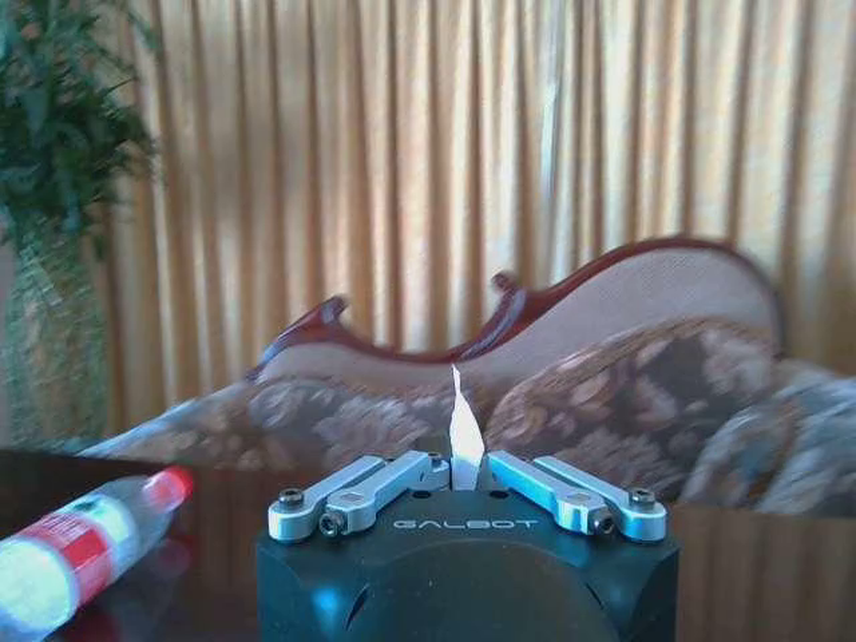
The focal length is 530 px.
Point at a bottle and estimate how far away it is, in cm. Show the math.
Pixel: (80, 549)
Opposite edges: (59, 508), (113, 583)
Apparent span = √((113 - 59)² + (583 - 508)²) = 92 px
Real span ≈ 6.2 cm
Distance = focal length · real span / apparent span = 530 · 6.2 / 92 = 35.7 cm
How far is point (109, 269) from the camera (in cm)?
251.2
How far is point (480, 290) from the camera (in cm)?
221.5
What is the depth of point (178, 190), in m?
2.42
